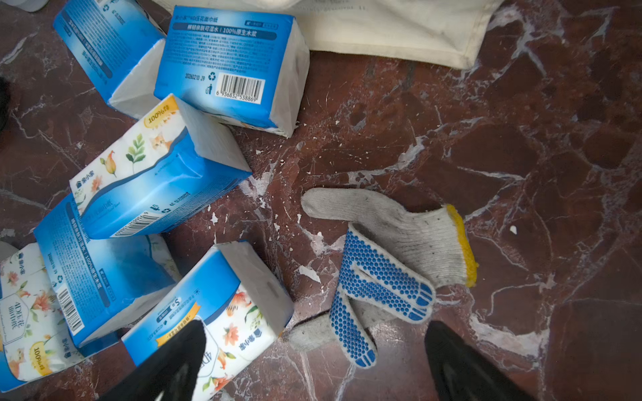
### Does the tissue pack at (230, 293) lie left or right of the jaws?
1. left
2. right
1

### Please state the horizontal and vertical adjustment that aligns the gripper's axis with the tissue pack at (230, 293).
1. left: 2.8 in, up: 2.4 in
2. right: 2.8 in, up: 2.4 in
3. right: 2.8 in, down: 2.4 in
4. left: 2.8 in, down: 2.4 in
4

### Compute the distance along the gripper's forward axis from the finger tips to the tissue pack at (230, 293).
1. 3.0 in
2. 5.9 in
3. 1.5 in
1

